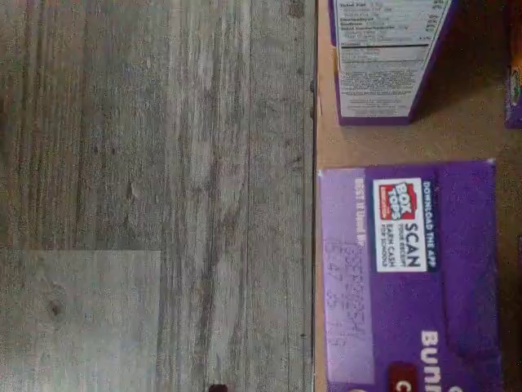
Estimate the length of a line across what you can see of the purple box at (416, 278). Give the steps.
Physical span ~ 4.4 cm
Edges: (323, 282), (497, 276)
Apparent span = sqrt((497 - 323)**2 + (282 - 276)**2) = 174 px
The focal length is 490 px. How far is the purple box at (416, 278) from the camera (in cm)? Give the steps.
Distance from the camera = focal length * physical span / apparent span = 490 * 4.4 / 174 = 12.4 cm
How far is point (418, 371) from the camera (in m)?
0.124
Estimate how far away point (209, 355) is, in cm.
40.7
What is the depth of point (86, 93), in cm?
45.3
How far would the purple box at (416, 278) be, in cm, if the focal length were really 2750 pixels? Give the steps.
Distance from the camera = focal length * physical span / apparent span = 2750 * 4.4 / 174 = 69.5 cm
